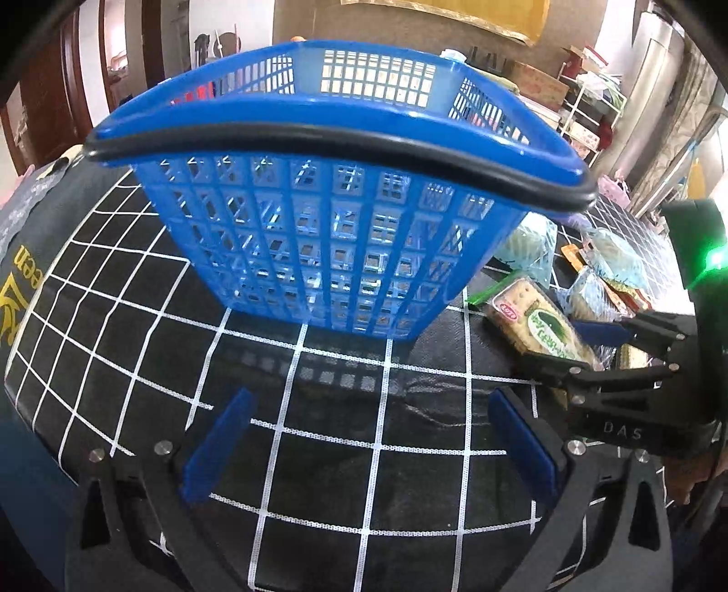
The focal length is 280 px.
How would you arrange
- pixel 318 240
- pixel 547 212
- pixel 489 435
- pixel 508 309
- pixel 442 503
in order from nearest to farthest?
pixel 547 212
pixel 318 240
pixel 442 503
pixel 489 435
pixel 508 309

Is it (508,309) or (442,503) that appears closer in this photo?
(442,503)

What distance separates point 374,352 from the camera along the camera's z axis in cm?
15.1

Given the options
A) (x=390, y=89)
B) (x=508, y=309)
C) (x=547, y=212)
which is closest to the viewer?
(x=547, y=212)

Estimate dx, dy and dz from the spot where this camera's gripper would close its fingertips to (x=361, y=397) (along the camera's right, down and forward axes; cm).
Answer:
(-0.4, 1.2, 0.5)

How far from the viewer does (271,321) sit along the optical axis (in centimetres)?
15.1

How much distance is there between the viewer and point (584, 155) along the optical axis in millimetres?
1102

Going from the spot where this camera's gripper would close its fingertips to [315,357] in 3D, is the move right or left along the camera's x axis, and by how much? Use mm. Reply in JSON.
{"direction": "left", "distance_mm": 28}

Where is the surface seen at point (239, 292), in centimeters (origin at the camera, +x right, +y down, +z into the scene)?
(-6.5, -0.7, 13.0)

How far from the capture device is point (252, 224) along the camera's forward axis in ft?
0.269

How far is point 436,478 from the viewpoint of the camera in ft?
0.383

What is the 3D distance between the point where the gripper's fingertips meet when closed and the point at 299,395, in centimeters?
3.6

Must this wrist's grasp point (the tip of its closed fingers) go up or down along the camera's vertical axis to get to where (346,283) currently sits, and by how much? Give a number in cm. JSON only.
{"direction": "up", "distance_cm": 4.4}

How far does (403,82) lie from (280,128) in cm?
24.6

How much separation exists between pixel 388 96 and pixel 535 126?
0.200m

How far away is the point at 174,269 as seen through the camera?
160mm

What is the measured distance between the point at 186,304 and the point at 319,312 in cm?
9.0

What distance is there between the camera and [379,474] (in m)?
0.115

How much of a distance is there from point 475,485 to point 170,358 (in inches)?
7.11

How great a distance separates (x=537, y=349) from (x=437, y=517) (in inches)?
4.54

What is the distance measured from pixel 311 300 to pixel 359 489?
0.302ft

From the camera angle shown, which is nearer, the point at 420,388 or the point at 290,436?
the point at 290,436

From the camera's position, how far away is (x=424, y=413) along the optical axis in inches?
5.35

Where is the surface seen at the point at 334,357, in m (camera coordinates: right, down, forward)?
(-0.018, 0.027, 0.146)

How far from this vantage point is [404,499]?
109 mm

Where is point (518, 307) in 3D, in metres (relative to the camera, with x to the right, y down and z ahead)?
(0.099, 0.001, 0.166)
